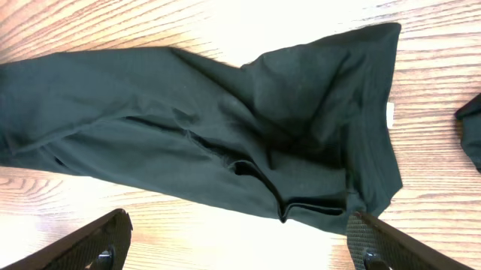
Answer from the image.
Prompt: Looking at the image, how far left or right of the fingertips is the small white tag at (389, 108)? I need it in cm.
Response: 15.1cm right

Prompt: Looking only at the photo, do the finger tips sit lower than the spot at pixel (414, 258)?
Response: no

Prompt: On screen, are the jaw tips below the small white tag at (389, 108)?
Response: yes

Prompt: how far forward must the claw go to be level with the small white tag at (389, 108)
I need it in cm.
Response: 16.2cm

